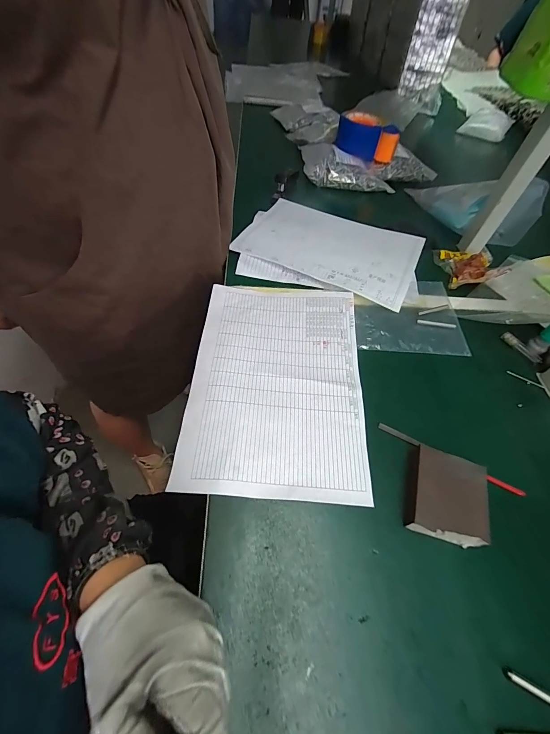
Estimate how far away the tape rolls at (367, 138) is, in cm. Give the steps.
Edge pixels: (337, 126), (396, 148)
Real size ≈ 14.5 cm
Apparent size = √((396 - 337)² + (148 - 126)²) = 63 px
Focal length ≈ 310 px
Depth = focal length × real size / apparent size = 310 × 14.5 / 63 = 71.3 cm
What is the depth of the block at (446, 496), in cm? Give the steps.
Edge pixels: (411, 449), (488, 545)
Real size ≈ 12.3 cm
Apparent size = √((488 - 411)² + (545 - 449)²) = 123 px
Depth = focal length × real size / apparent size = 310 × 12.3 / 123 = 31.0 cm
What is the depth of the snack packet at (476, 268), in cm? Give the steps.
Edge pixels: (443, 269), (509, 268)
Real size ≈ 11.6 cm
Apparent size = √((509 - 443)² + (269 - 268)²) = 66 px
Depth = focal length × real size / apparent size = 310 × 11.6 / 66 = 54.5 cm
